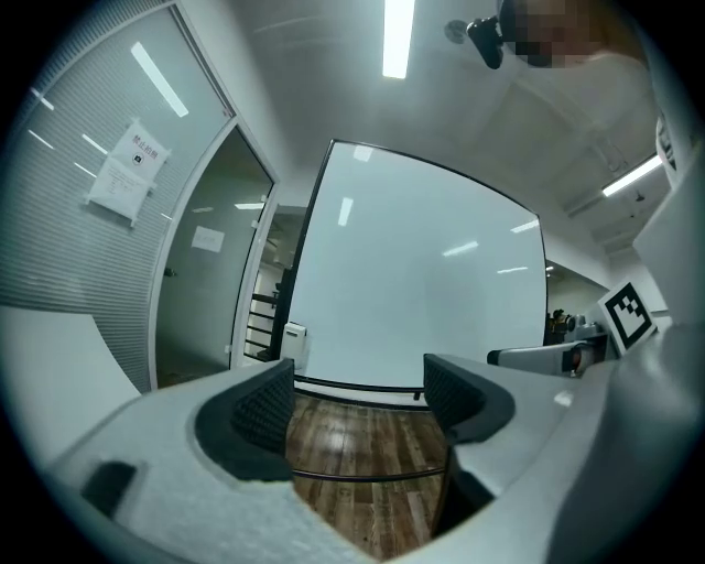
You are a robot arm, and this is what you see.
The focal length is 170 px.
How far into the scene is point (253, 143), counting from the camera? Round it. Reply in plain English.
Close to 1.2 m.

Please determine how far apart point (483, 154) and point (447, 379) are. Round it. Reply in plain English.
~3.1 m

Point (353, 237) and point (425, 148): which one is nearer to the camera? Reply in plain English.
Point (353, 237), I think.

